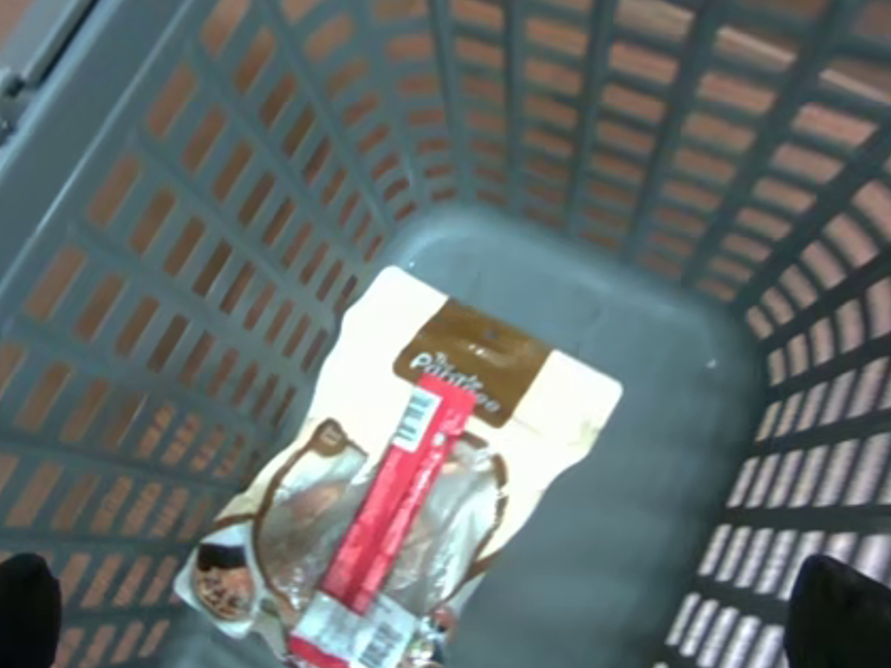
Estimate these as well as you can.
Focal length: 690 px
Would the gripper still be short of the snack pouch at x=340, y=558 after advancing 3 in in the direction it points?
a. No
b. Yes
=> b.
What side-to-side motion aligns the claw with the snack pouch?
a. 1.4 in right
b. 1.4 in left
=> b.
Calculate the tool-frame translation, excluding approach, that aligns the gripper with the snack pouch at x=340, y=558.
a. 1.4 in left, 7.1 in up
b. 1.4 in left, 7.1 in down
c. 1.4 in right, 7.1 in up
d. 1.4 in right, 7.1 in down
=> b.
